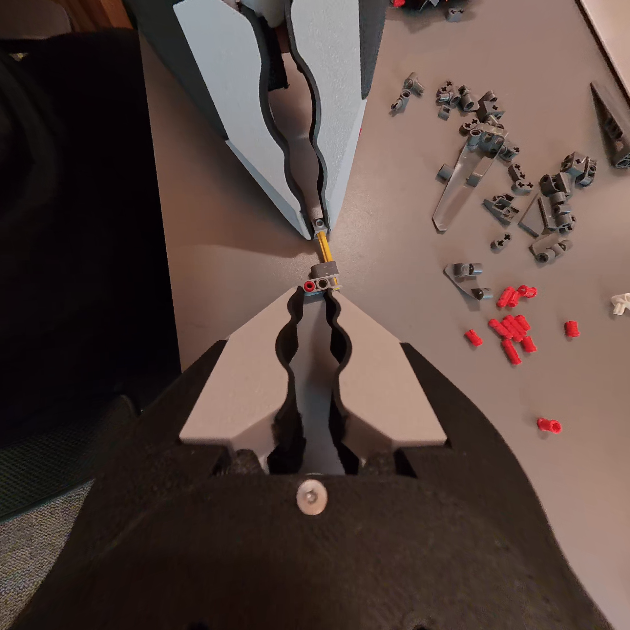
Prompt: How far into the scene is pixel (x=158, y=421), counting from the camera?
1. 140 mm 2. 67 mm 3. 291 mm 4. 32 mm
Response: 2. 67 mm

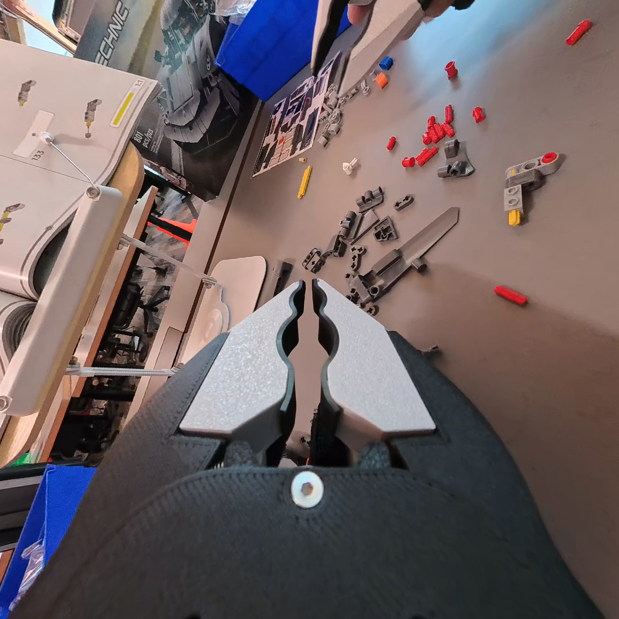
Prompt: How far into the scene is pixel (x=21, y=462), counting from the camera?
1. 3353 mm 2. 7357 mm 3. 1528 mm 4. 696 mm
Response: 3. 1528 mm

